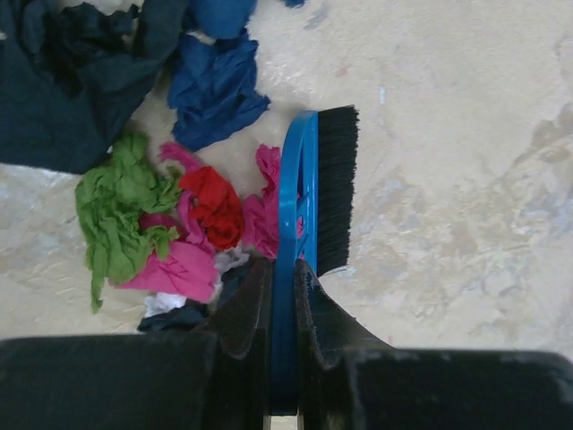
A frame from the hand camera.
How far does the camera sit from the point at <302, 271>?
The range from the camera to the point at <302, 271> is 12.8 centimeters.

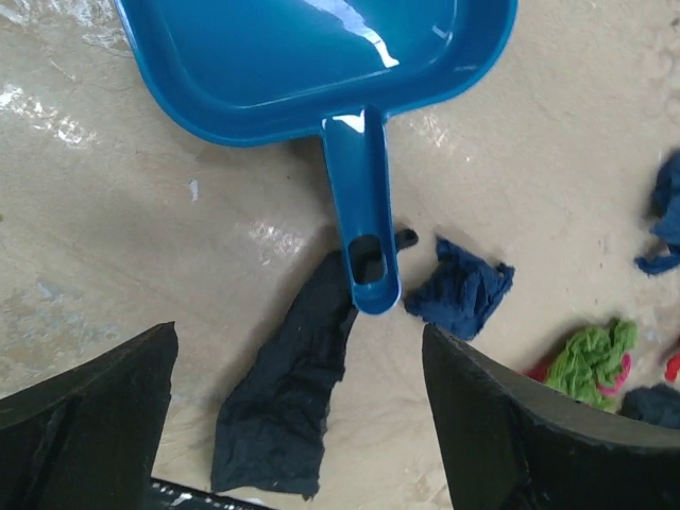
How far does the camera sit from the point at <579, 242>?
The range from the camera to the point at <579, 242> is 22.5 centimeters.

